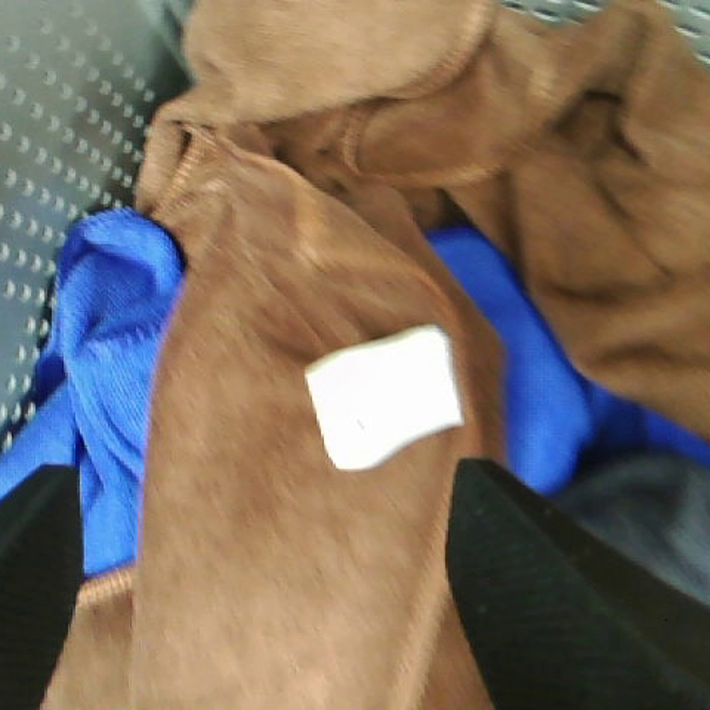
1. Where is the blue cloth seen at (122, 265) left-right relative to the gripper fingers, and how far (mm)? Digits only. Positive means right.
-46
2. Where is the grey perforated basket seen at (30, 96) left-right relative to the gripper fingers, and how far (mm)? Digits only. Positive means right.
-62
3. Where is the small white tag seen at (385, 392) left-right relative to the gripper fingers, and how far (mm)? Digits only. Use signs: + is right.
+30
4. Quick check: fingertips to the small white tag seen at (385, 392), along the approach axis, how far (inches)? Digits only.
2.1
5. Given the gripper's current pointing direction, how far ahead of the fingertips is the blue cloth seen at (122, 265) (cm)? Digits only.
13.9
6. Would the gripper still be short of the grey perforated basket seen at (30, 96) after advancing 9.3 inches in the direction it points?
nope
